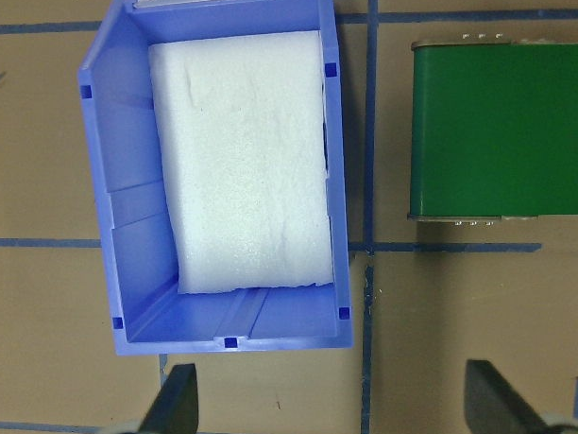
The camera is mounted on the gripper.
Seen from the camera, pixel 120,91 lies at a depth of 38.7 cm.
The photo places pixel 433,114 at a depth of 38.7 cm.
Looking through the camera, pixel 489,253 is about 47.4 cm away.
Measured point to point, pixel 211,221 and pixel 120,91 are 15.1 cm apart.
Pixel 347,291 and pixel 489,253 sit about 21.1 cm from each other.
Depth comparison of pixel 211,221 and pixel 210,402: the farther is pixel 210,402.
